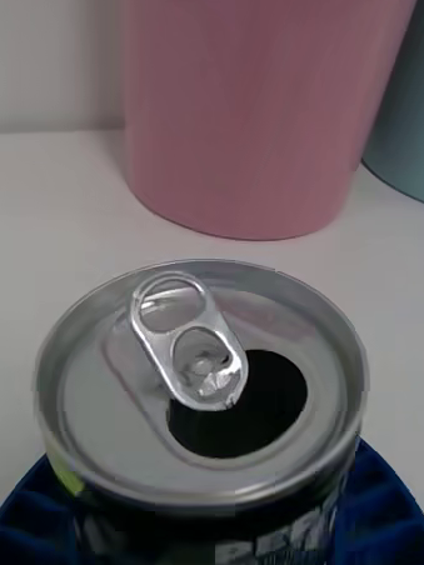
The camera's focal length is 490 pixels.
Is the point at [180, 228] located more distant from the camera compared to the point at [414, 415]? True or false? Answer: true
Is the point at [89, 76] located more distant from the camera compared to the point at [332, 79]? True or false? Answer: true
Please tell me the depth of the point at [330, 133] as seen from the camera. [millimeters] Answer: 254mm
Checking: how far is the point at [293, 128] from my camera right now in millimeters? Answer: 245mm
